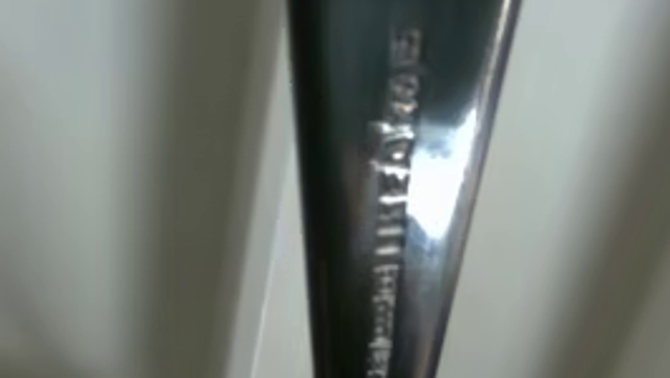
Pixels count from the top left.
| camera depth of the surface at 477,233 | 19.4 cm |
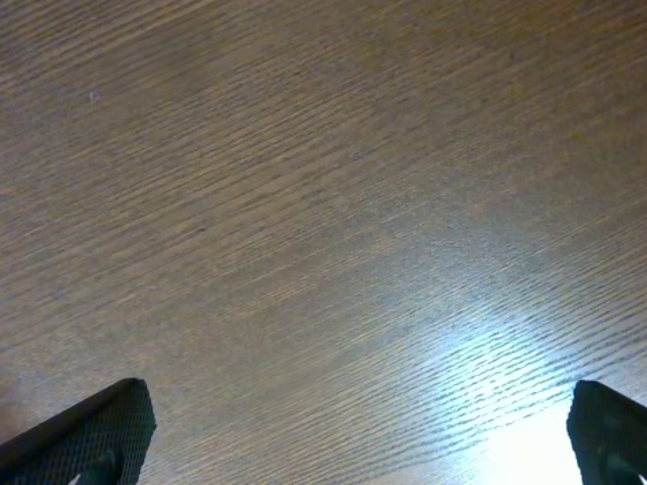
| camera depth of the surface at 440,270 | 23.3 cm |
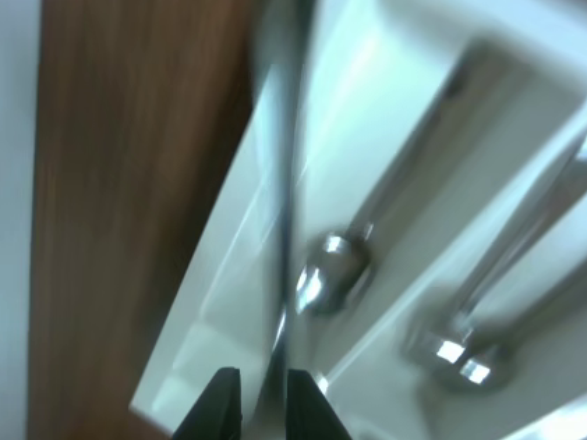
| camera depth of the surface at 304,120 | 25.5 cm |
